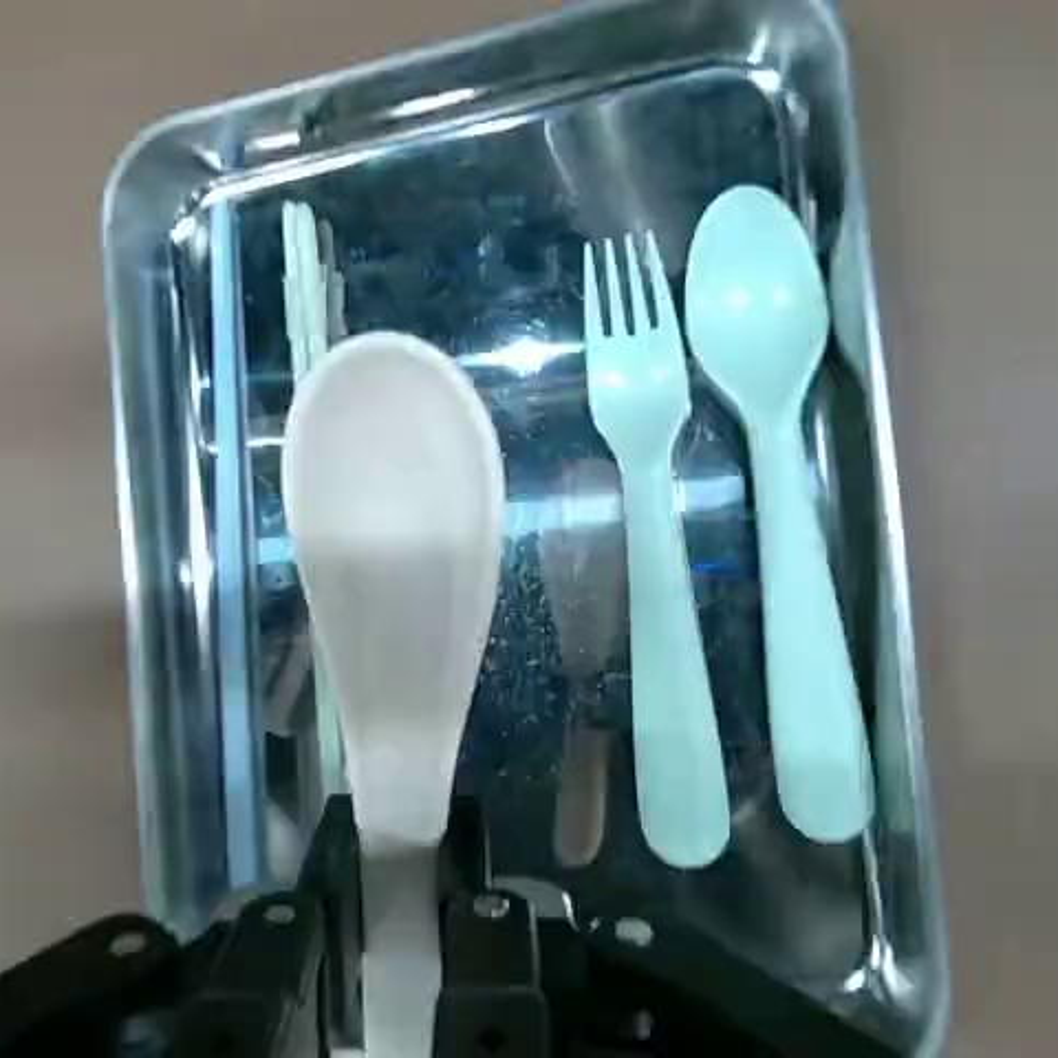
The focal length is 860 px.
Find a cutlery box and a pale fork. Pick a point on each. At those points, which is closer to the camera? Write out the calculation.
Cutlery box: at (150, 552), depth ≈ 25.0 cm
Pale fork: at (655, 596), depth ≈ 21.5 cm
Comparison: 21.5 < 25.0
Answer: pale fork
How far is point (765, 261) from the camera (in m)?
0.21
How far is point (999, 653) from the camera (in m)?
0.20
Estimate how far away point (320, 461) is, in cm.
14.6
